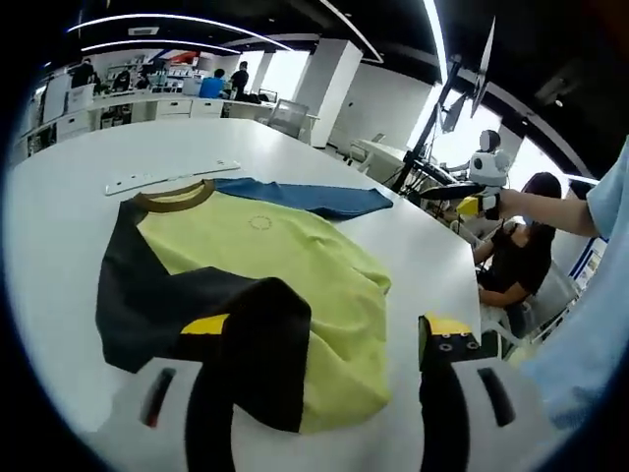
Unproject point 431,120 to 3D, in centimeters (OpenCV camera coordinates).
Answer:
(46.6, -47.8, 72.1)

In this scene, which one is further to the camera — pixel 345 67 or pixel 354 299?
pixel 345 67

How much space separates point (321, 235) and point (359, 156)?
2901 millimetres

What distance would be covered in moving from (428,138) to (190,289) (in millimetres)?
970

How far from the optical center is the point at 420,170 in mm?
777

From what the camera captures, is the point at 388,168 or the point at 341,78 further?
the point at 341,78

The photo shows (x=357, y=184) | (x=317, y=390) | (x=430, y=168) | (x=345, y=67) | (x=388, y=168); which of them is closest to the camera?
(x=317, y=390)

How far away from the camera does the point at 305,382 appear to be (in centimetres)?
11.2

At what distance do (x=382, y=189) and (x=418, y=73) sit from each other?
484.0 cm

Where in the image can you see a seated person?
(516, 261)

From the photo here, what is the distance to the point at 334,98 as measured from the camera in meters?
3.75

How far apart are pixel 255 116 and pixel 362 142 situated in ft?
5.18

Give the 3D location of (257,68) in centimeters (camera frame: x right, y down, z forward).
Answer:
(-199.9, -484.9, 455.3)

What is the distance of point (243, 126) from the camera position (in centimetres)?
75.5

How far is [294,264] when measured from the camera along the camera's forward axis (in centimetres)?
23.3

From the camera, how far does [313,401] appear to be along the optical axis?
10.3 centimetres

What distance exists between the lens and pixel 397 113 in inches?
157.12

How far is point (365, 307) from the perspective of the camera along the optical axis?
7.52 inches
